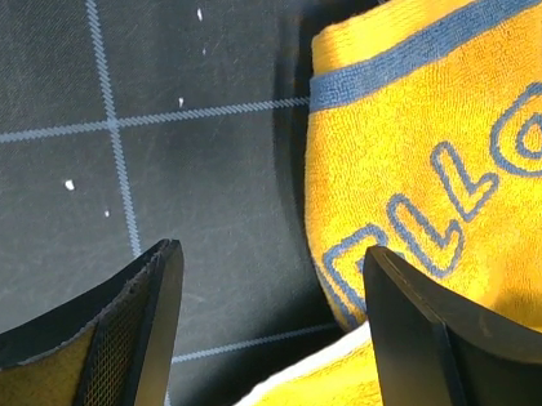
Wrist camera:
estimated 3D distance, pixel (439, 62) to pixel (284, 227) = 3.5 inches.
pixel (439, 62) observed depth = 7.4 inches.
pixel (463, 214) to pixel (145, 266) straight line = 5.9 inches.
depth of pixel (241, 0) = 7.0 inches.
estimated depth of pixel (145, 266) = 4.8 inches.
